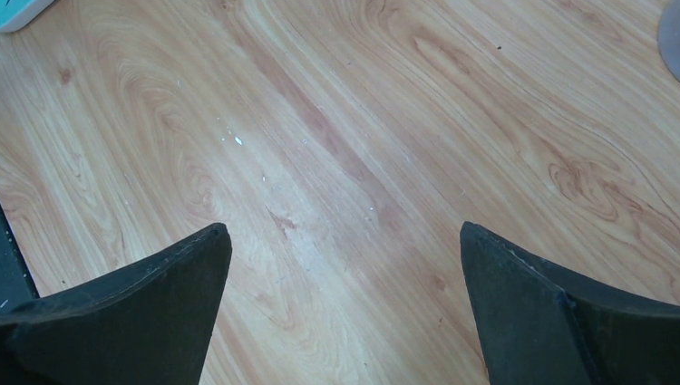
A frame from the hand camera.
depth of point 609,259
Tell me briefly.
In this image, the depth of point 609,259 is roughly 21.5 centimeters.
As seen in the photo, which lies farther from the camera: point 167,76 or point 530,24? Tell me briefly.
Of point 167,76 and point 530,24, the more remote from the camera is point 167,76.
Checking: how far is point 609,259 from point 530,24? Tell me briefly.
distance from point 609,259 to point 530,24 is roughly 15.4 centimeters
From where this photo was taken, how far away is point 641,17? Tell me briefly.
Point 641,17 is at a depth of 23.2 centimeters.
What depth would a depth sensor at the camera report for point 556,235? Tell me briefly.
The distance between the lens and point 556,235 is 22.5 centimeters.
